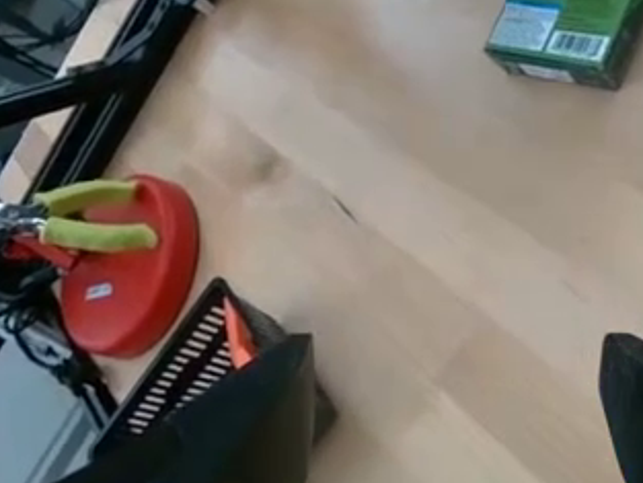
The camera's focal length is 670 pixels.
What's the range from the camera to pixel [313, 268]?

approx. 43.9 centimeters

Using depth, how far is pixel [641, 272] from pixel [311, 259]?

approx. 21.3 centimeters

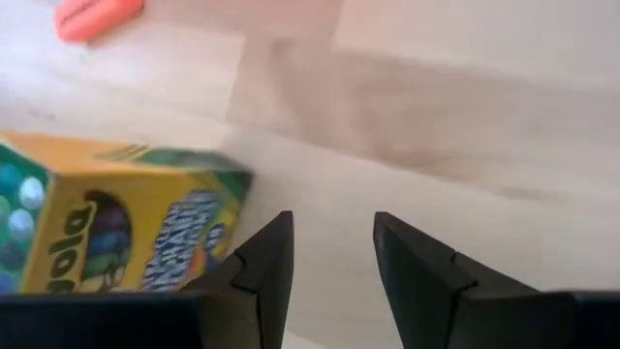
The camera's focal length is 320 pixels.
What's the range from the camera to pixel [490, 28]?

approx. 13.0 centimeters

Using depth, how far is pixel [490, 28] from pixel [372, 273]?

approx. 11.7 centimeters

